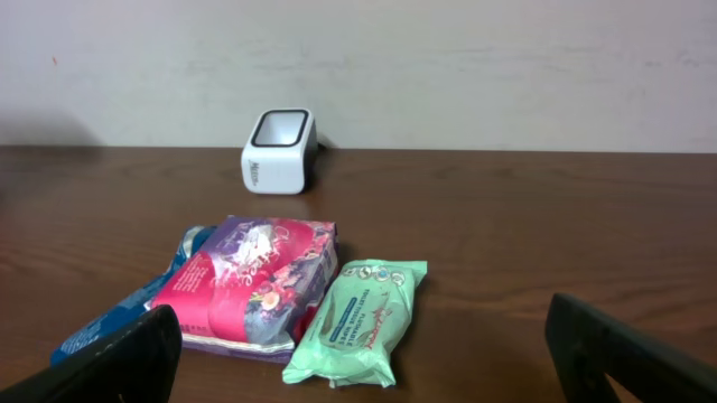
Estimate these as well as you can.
1. farther from the fingertips — the blue wrapper or the white box scanner?
the white box scanner
2. Does a forward move of 18 cm take the gripper's fingertips past the green packet?
yep
3. Horizontal direction for moving the blue wrapper to the green packet? (left/right)
right
4. Tell me if the white box scanner is up or down from the green packet in this photo.
up
